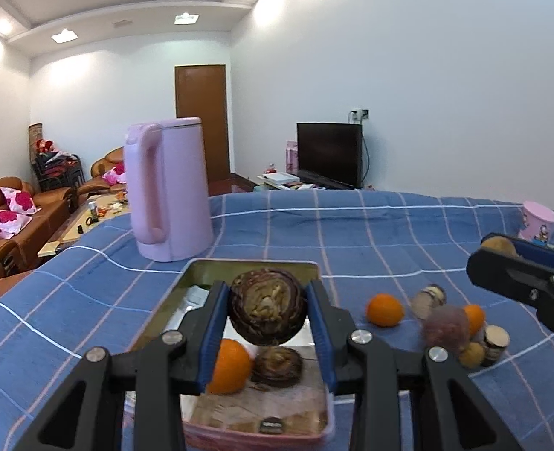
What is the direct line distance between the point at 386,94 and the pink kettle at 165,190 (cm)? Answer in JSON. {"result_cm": 162}
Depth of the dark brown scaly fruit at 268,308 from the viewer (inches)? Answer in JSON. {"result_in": 4}
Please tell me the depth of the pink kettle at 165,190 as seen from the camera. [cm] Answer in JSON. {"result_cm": 34}
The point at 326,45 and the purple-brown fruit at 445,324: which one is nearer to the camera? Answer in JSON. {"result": "purple-brown fruit at 445,324"}
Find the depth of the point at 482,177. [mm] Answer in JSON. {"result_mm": 997}
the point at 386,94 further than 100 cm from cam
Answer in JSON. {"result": true}
